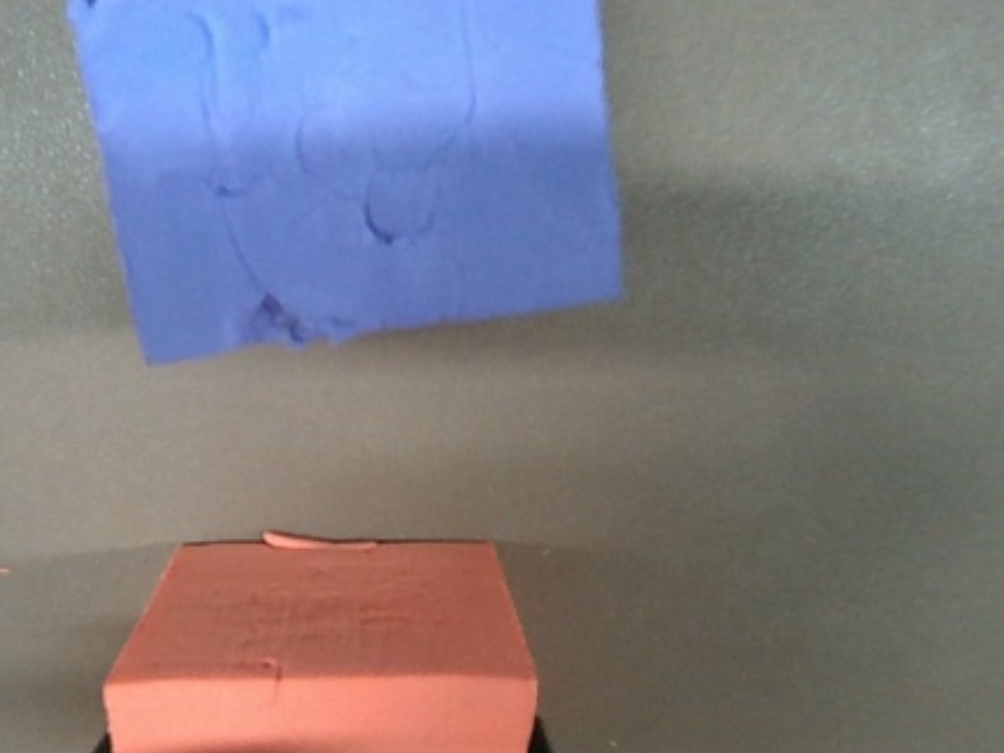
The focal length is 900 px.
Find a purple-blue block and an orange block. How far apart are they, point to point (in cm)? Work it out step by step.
Purple-blue block: at (345, 89), depth: about 10.6 cm
Orange block: at (319, 707), depth: about 12.9 cm
Gap in the image plane: about 7.9 cm
Depth gap = 12.9 - 10.6 = 2.3 cm
Total distance = sqrt(gap in the image plane^2 + depth gap^2) = sqrt(7.9^2 + 2.3^2) = 8.2 cm
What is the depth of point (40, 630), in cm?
18.6
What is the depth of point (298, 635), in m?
0.14
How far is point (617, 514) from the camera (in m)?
0.18
